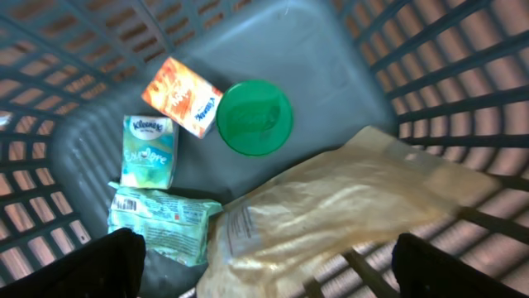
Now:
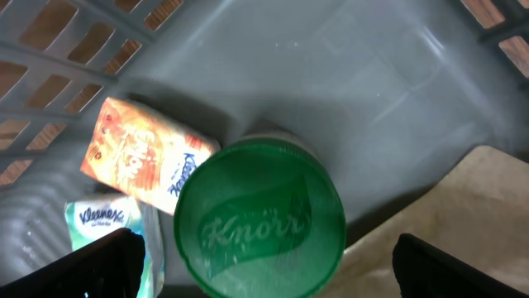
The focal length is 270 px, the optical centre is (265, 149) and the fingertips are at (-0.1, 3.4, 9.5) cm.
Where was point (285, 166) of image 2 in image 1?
[270, 90]
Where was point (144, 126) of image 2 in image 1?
[189, 76]
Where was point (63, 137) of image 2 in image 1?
[131, 77]
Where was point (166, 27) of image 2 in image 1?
[211, 29]
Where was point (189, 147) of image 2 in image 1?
[213, 94]
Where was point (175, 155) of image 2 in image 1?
[203, 97]
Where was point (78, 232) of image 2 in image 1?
[131, 133]
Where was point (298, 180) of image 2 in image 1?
[276, 98]
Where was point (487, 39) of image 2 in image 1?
[371, 70]
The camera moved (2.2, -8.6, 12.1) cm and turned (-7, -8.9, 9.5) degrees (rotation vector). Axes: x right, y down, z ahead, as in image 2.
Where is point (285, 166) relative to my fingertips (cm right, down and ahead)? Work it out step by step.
Match in image 1: (270, 90)
Lens distortion: small
With the camera's turn undone = (270, 90) rotated by (7, 8.9, -9.5) degrees = (300, 50)
Disparity in y = 50 - 166 = -116 px
Pixels from centre = 50 - 149 = -99 px
Depth = (focal length * move down - pixels from centre * move ahead) / disparity = (270 * (-8.6) - (-99) * 12.1) / (-116) = (-2322 - (-1197.9)) / (-116) = -1124.1 / (-116) = 9.7 cm
Right of the camera = (x - centre x) * depth / focal length = (285 - 265) * 9.7 / 270 = 0.7 cm
Down from the camera = (y - centre y) * depth / focal length = (166 - 149) * 9.7 / 270 = 0.6 cm
Offset = (right, down, depth) - fingertips = (0.7, 0.6, 9.7) - (-0.1, 3.4, 9.5) = (0.8, -2.8, 0.2) cm
Would the fingertips close on that exact spot? no
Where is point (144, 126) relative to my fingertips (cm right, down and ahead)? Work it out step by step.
Match in image 1: (189, 76)
Lens distortion: small
With the camera's turn undone = (189, 76) rotated by (7, 8.9, -9.5) degrees = (217, 53)
Disparity in x = 217 - 144 = 73 px
Pixels from centre = 217 - 265 = -48 px
Depth = (focal length * move right - pixels from centre * move ahead) / disparity = (270 * 2.2 - (-48) * 12.1) / 73 = (594 - (-580.8)) / 73 = 1174.8 / 73 = 16.1 cm
Right of the camera = (x - centre x) * depth / focal length = (144 - 265) * 16.1 / 270 = -7.2 cm
Down from the camera = (y - centre y) * depth / focal length = (126 - 149) * 16.1 / 270 = -1.4 cm
Offset = (right, down, depth) - fingertips = (-7.2, -1.4, 16.1) - (-0.1, 3.4, 9.5) = (-7.1, -4.8, 6.6) cm
Would the fingertips close on that exact spot? no
